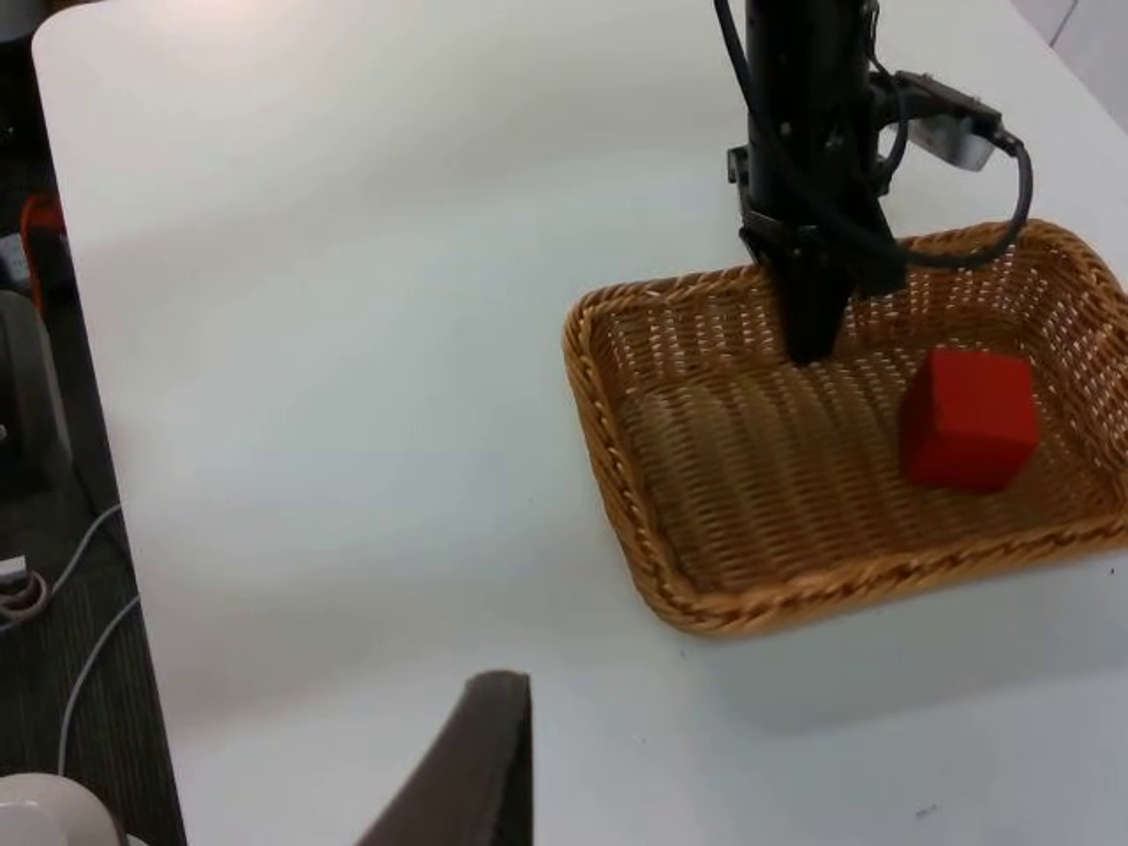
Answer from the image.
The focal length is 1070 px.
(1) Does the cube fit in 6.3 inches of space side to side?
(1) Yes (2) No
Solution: (1)
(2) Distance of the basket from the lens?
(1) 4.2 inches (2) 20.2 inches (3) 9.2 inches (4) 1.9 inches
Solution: (2)
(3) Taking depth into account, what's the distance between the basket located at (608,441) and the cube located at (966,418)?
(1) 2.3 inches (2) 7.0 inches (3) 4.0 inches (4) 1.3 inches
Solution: (2)
